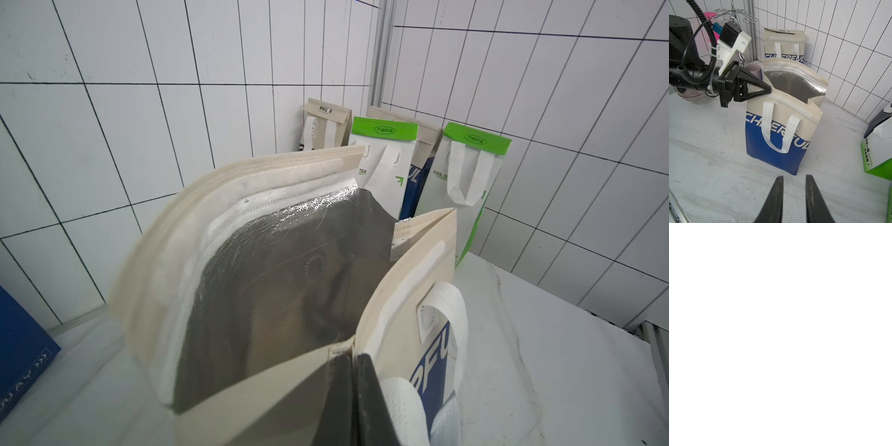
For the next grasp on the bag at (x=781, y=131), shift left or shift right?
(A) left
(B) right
(A)
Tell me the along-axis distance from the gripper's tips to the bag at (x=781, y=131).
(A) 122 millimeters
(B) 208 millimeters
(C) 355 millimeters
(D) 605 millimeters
(B)
